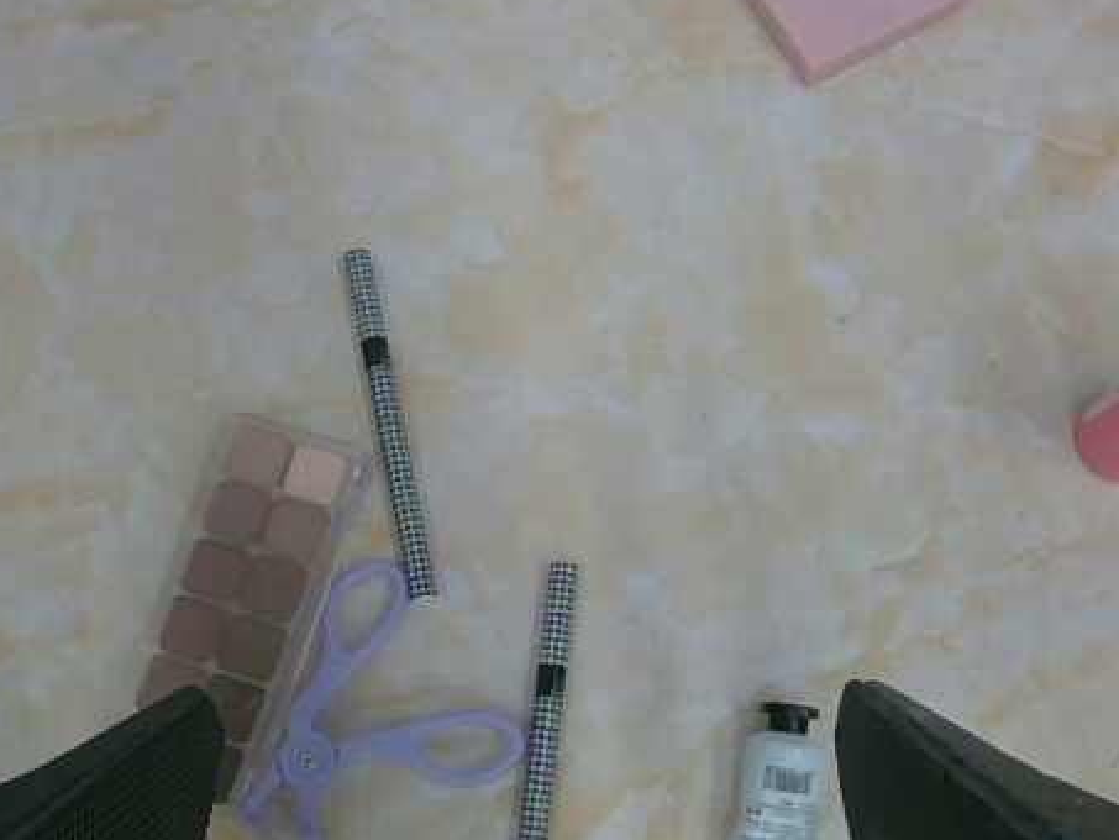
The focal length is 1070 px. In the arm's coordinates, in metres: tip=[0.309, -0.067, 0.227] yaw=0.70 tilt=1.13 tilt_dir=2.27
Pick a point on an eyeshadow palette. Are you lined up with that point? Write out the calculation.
Eyeshadow palette: pixel (280, 495)
Spot straight below the gripper: (524, 794)
Gap right in the image ≈ -0.084 m
Gap up in the image ≈ 0.101 m
Image right, in the arm's axes = (cos(yaw), sin(yaw)) = (cos(0.70), sin(0.70)) = (0.765, 0.644)
Image up, in the arm's axes = (-sin(yaw), cos(yaw)) = (-0.644, 0.765)
Move = gap right · image right + gap up · image up = -0.084 · (0.765, 0.644) + 0.101 · (-0.644, 0.765) = (-0.129, 0.023) m
New position = tip + move = (0.309, -0.067) + (-0.129, 0.023) = (0.180, -0.044) m
Length of the move = √((-0.129)² + 0.023²) = 0.131 m
Lined up (within 0.02 m)? 0.131 ≥ 0.02, so no
